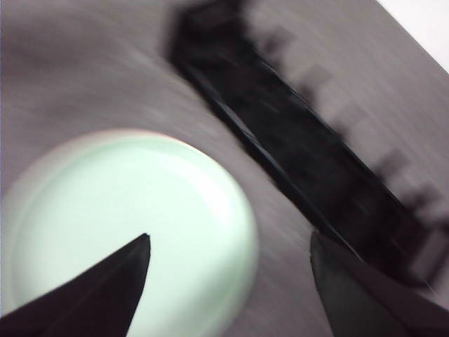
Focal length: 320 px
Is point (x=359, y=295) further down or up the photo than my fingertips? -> down
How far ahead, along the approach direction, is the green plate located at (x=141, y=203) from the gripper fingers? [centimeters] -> 17.5 cm
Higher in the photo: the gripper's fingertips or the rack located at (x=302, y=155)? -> the rack located at (x=302, y=155)
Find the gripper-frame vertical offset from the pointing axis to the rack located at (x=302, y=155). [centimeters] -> down 5.0 cm
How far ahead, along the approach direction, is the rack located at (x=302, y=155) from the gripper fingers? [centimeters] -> 25.1 cm
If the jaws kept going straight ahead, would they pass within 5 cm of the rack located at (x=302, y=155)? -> no
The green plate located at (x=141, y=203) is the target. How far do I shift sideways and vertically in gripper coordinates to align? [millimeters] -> left 88 mm, down 75 mm
